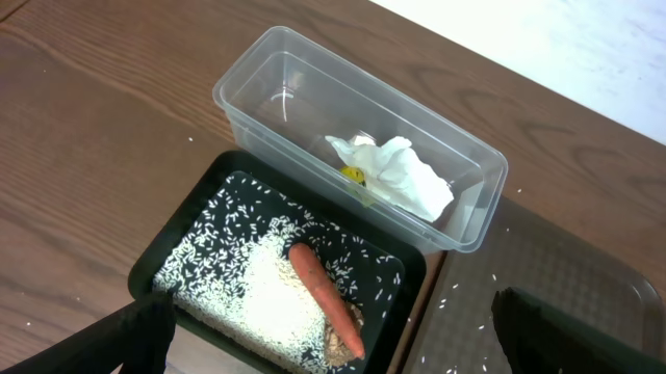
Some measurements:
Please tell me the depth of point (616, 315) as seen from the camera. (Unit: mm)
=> 440
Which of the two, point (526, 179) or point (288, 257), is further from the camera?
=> point (526, 179)
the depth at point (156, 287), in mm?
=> 358
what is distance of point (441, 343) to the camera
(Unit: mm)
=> 388
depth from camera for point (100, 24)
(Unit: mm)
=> 467
